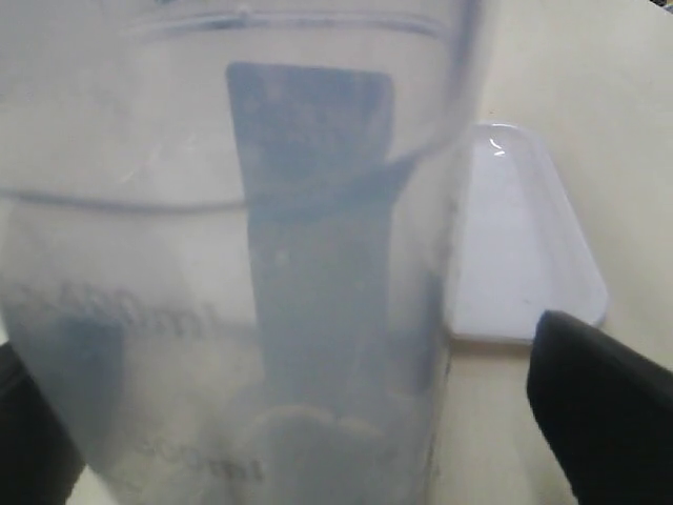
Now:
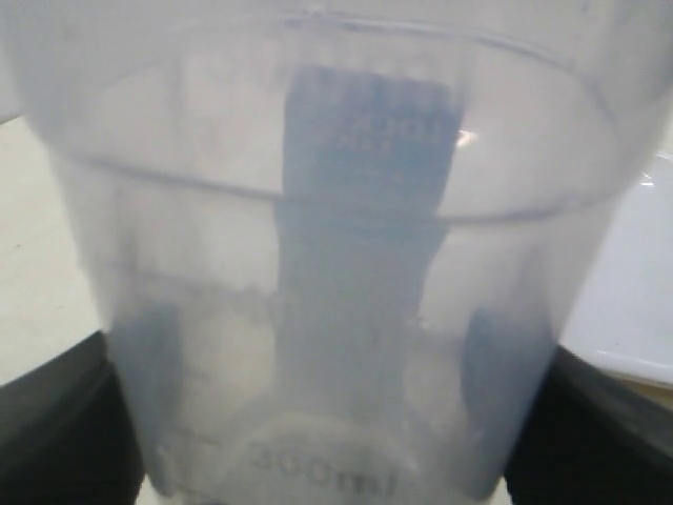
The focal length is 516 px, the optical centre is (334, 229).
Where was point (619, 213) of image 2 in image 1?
[475, 185]
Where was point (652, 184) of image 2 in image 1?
[504, 153]
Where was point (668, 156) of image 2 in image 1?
[513, 125]
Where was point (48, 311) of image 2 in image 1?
out of view
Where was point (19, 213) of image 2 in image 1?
out of view
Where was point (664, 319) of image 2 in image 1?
[510, 279]
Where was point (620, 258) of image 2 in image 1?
[474, 227]
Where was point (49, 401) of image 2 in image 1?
on the gripper
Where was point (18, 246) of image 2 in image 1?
out of view
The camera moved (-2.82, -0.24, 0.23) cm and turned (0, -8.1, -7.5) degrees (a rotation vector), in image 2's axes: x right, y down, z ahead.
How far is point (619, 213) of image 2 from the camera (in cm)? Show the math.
Match in image 1: (475, 185)
Lens distortion: small
Without the rotation = (475, 185) rotated by (0, 8.1, 7.5) degrees = (562, 207)
Disparity in x = 562 − 619 = -57 px
Pixels from centre = 562 − 334 = 228 px
Depth = (focal length × move right − pixels from centre × move ahead) ÷ disparity = (516 × (-2.82) − 228 × 0.23) ÷ (-57) = (-1455.12 − 52.44) ÷ (-57) = -1507.56 ÷ (-57) = 26.4 cm
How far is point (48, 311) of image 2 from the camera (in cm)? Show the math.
Match in image 1: out of view, so can't triangulate
Depth by eye ≈ 23.1 cm
